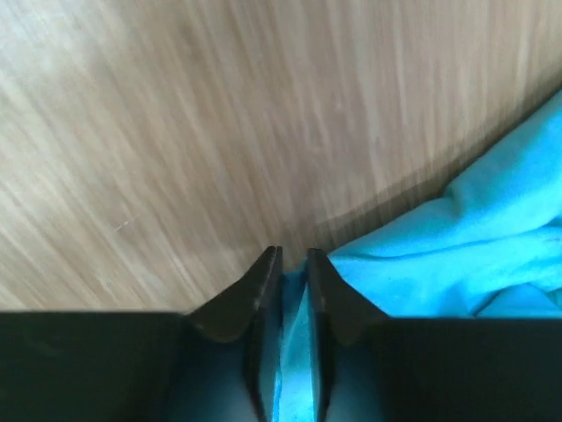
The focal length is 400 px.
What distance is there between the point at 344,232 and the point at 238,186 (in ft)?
0.173

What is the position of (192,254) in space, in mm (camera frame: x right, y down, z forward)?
(-33, 16, 150)

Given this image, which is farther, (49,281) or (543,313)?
(543,313)

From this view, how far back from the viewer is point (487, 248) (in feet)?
0.563

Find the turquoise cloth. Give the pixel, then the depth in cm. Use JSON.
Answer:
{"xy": [509, 205], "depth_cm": 14.6}

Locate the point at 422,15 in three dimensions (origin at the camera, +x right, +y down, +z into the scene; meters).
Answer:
(0.045, -0.063, 0.123)

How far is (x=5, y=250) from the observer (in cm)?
12.8

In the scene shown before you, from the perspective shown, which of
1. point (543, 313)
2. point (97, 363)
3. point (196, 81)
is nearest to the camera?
point (97, 363)

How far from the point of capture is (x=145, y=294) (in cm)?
15.4

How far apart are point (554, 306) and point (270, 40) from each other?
205mm

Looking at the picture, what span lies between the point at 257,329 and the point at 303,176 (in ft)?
0.256

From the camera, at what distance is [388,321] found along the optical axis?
35 mm

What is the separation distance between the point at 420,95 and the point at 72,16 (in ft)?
0.362

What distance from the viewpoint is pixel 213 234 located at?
14.8cm

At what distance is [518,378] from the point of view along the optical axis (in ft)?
0.101

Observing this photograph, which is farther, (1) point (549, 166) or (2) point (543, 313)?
(2) point (543, 313)

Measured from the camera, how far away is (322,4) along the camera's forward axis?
0.372 feet

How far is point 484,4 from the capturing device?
0.417 feet
